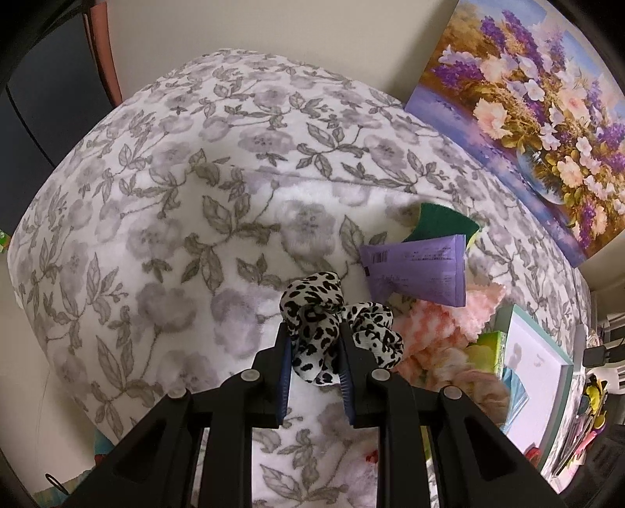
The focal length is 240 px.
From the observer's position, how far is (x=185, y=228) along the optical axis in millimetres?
226

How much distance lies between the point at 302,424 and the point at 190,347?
123mm

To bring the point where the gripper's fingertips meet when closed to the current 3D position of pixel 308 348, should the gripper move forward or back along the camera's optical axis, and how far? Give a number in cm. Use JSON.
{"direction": "back", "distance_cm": 2.7}

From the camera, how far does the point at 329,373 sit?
10.4cm

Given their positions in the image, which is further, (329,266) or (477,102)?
(477,102)

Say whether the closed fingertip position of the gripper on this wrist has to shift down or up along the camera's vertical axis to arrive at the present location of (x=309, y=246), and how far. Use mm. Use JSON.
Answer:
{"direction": "up", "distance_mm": 56}

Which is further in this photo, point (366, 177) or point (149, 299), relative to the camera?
point (366, 177)

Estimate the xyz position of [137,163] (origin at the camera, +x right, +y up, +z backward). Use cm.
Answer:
(-24.0, 14.4, -24.3)

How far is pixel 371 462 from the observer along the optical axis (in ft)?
0.57

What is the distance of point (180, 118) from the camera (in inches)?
11.10

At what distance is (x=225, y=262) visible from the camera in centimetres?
22.1

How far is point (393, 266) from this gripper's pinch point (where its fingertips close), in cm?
10.9

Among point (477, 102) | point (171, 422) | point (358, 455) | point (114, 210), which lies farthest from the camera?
point (477, 102)

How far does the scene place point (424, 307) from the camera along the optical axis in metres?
0.20

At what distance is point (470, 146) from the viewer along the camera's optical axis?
34.7cm

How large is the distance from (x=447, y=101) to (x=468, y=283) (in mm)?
331

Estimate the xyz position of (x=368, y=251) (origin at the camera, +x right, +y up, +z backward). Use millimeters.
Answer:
(54, 16, -226)

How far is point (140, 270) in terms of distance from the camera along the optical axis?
0.665 feet

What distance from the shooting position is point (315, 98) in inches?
13.17

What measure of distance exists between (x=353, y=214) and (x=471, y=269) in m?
0.17

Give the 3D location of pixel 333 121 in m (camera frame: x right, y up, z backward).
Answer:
(0.034, 0.224, -0.316)

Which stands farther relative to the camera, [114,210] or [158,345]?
[114,210]

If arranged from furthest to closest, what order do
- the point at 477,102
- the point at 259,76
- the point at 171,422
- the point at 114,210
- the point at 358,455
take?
the point at 259,76, the point at 477,102, the point at 114,210, the point at 358,455, the point at 171,422

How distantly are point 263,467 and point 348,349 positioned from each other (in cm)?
17.6

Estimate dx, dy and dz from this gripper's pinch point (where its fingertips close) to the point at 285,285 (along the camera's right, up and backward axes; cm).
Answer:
(-2.4, 1.9, -9.3)

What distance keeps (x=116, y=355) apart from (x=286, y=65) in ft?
1.89

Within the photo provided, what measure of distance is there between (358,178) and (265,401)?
0.896 feet
